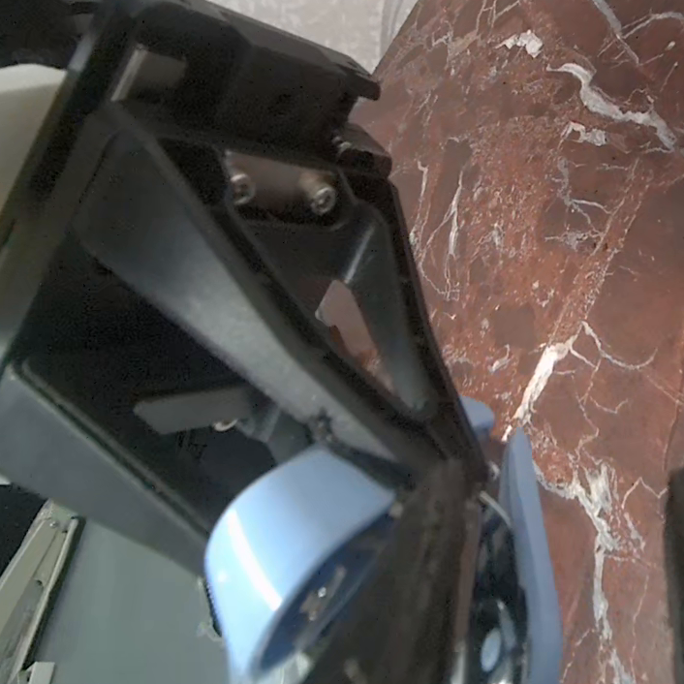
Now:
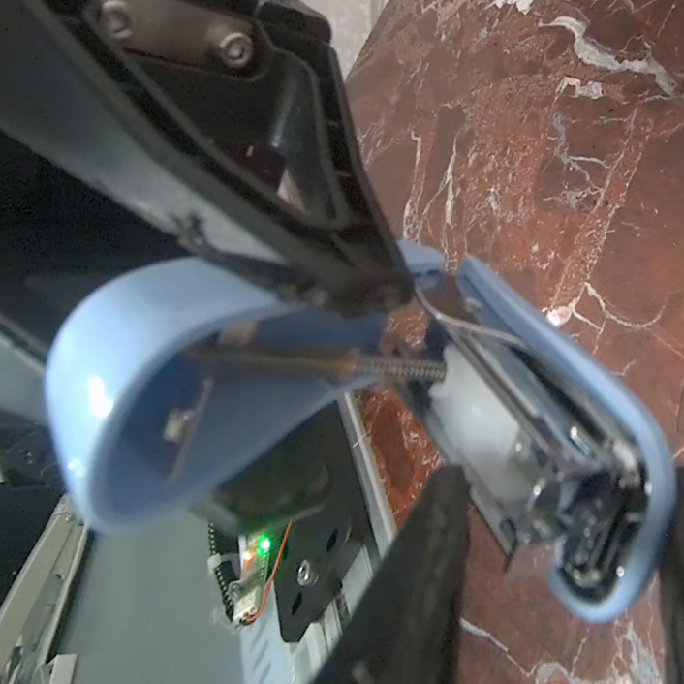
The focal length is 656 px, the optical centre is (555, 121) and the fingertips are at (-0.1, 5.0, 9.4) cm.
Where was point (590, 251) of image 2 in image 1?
[588, 292]
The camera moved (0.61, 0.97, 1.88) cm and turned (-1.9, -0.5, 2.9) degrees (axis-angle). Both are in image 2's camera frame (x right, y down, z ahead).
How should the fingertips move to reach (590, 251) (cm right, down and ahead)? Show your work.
In image 1: (588, 292)
Lens distortion: small, but non-square pixels can throw off triangulation
Depth by eye ≈ 28.2 cm
Right of the camera ≈ 1.5 cm
Down from the camera ≈ 5.2 cm
Offset = (right, down, depth) − fingertips = (1.5, 5.2, 28.2) − (-0.1, 5.0, 9.4) = (1.6, 0.2, 18.8) cm
Would the fingertips close on that exact spot? no
